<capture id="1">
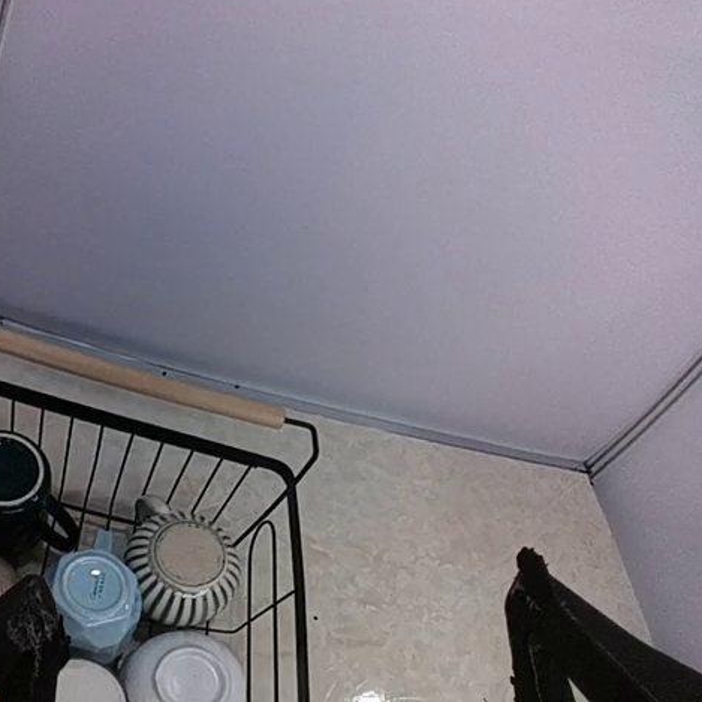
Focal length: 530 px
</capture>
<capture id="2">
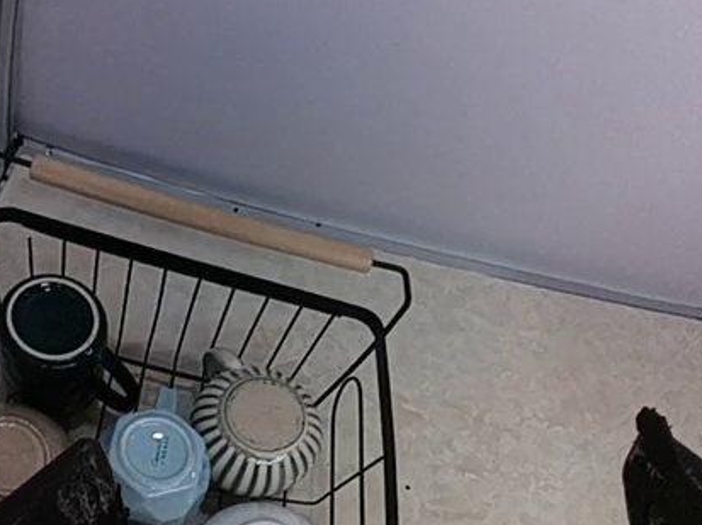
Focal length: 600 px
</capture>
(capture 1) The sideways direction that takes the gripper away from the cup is right.
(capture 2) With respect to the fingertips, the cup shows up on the left side of the frame.
